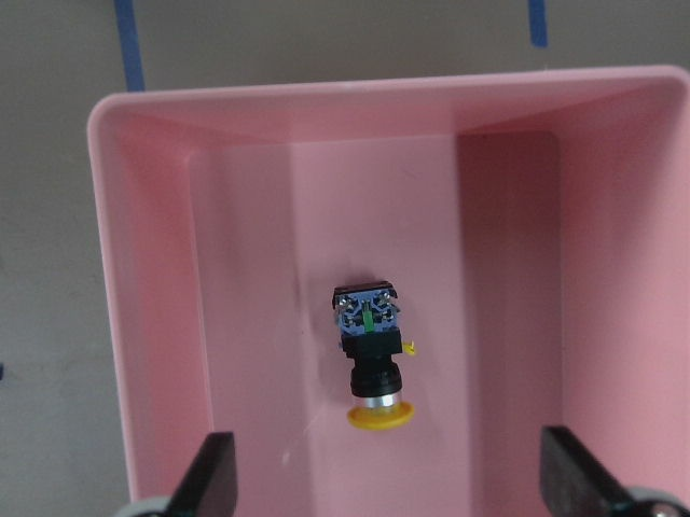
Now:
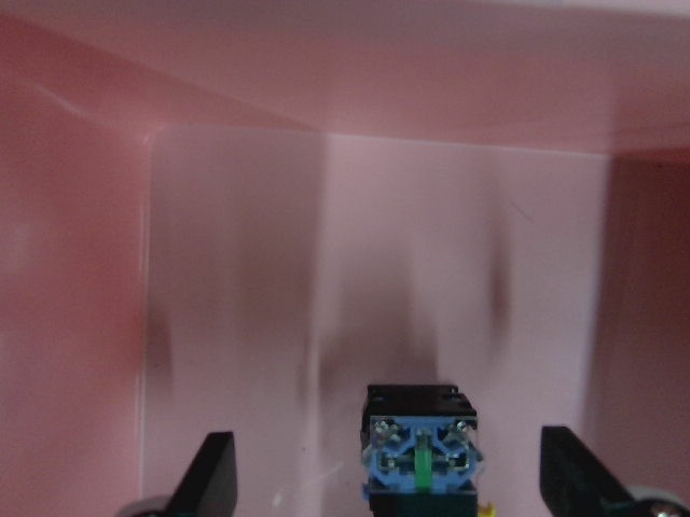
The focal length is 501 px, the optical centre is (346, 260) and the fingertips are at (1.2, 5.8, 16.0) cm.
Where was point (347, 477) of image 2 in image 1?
[331, 345]
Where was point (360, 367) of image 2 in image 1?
[328, 280]
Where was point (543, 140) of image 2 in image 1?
[413, 132]
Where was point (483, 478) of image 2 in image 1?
[402, 322]
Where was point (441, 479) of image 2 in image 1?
[379, 325]
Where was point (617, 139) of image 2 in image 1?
[456, 125]
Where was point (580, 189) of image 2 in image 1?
[441, 155]
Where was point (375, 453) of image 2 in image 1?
[340, 316]
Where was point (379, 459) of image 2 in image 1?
[343, 319]
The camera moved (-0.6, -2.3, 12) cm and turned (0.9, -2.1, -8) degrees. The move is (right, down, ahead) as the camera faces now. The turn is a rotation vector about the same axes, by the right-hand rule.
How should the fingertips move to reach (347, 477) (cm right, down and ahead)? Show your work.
Match in image 1: (331, 345)
Lens distortion: small
With the camera's turn undone = (331, 345) rotated by (-0.9, 2.1, 8) degrees = (337, 351)
Parallax in y = 351 - 477 = -126 px
Pixels from centre = 351 - 260 = 91 px
Depth = (focal length * move down - pixels from centre * move ahead) / parallax = (501 * (-2.3) - 91 * 12) / (-126) = (-1152.3 - 1092) / (-126) = -2244.3 / (-126) = 17.8 cm
Right of the camera = (x - centre x) * depth / focal length = (347 - 346) * 17.8 / 501 = 0.0 cm
Down from the camera = (y - centre y) * depth / focal length = (477 - 260) * 17.8 / 501 = 7.7 cm
Offset = (right, down, depth) - fingertips = (0.0, 7.7, 17.8) - (1.2, 5.8, 16.0) = (-1.2, 1.9, 1.8) cm
Is that point where the fingertips would close? no
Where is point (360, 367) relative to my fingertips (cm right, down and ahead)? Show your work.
Match in image 1: (328, 280)
Lens distortion: small
With the camera's turn undone = (328, 280) rotated by (-0.9, 2.1, 8) degrees = (343, 286)
Parallax in y = 286 - 367 = -81 px
Pixels from centre = 286 - 260 = 26 px
Depth = (focal length * move down - pixels from centre * move ahead) / parallax = (501 * (-2.3) - 26 * 12) / (-81) = (-1152.3 - 312) / (-81) = -1464.3 / (-81) = 18.1 cm
Right of the camera = (x - centre x) * depth / focal length = (360 - 346) * 18.1 / 501 = 0.5 cm
Down from the camera = (y - centre y) * depth / focal length = (367 - 260) * 18.1 / 501 = 3.9 cm
Offset = (right, down, depth) - fingertips = (0.5, 3.9, 18.1) - (1.2, 5.8, 16.0) = (-0.7, -1.9, 2.1) cm
Is that point where the fingertips would close? no
